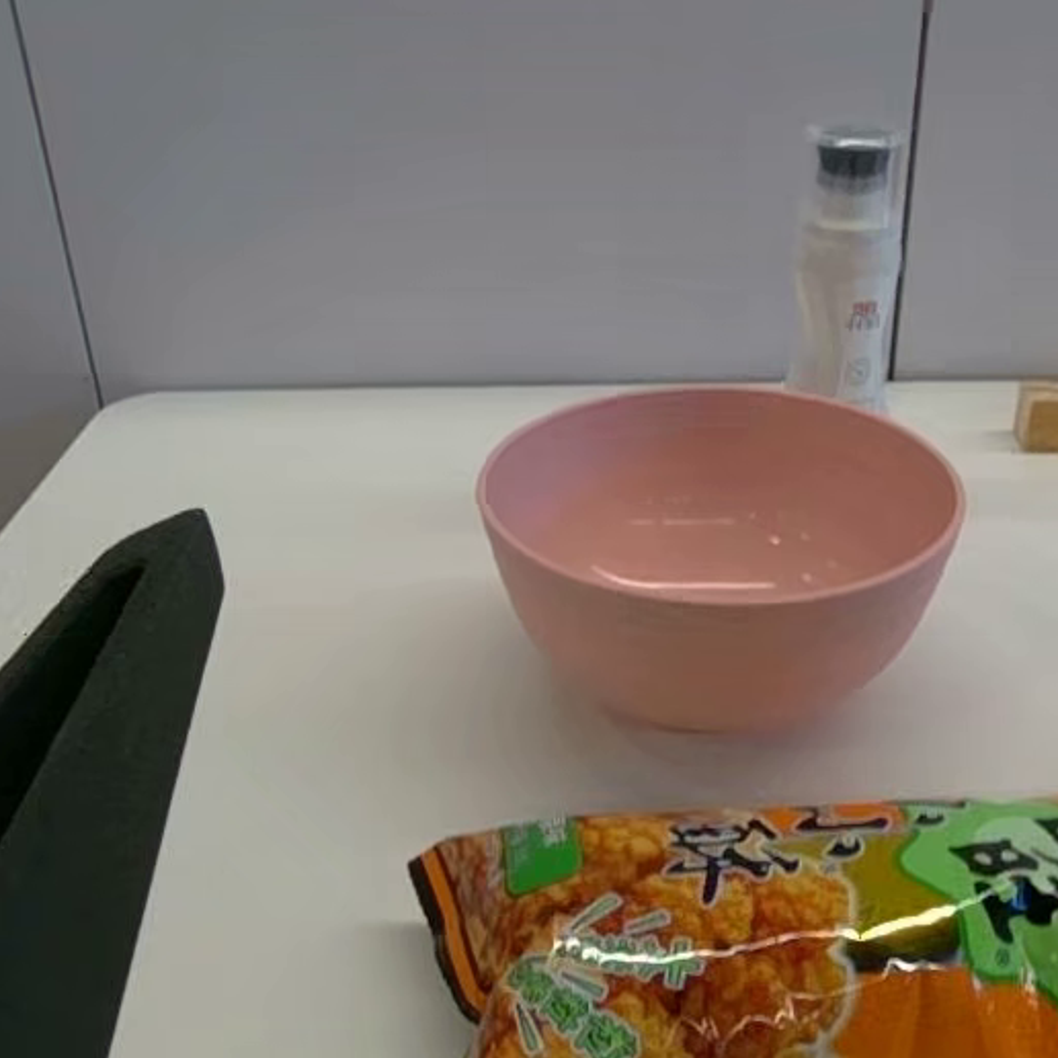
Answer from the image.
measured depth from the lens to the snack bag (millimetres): 275
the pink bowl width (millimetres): 128
